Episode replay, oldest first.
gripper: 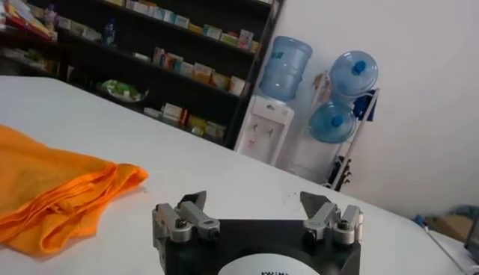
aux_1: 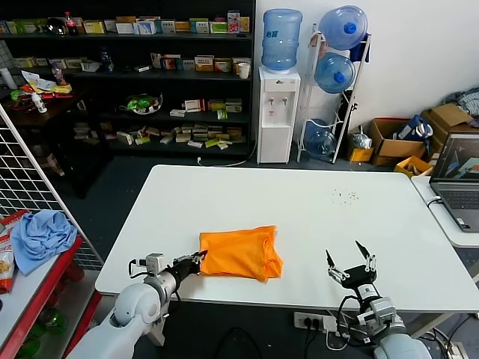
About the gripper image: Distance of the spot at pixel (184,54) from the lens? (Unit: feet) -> About 6.6 feet
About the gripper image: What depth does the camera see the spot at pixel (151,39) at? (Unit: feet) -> About 6.7 feet
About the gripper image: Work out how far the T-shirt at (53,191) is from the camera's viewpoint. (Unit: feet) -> About 0.9 feet
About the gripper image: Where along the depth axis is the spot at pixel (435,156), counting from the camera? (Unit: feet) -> About 6.0 feet
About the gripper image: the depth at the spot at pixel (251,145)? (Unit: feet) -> About 5.6 feet
